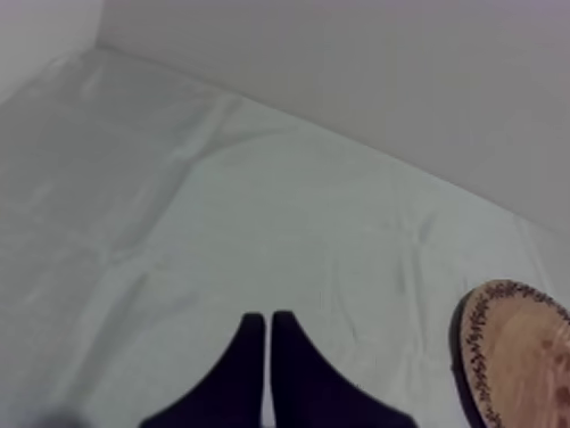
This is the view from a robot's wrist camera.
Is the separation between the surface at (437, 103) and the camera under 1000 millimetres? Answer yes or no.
Yes.

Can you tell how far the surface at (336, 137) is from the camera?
~580 millimetres.

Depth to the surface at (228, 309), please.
~329 millimetres.

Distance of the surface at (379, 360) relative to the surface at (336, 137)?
~328 millimetres.

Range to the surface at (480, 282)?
~453 millimetres.

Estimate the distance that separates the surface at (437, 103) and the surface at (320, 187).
~207 millimetres.

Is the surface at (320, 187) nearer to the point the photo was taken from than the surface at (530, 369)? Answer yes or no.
No.

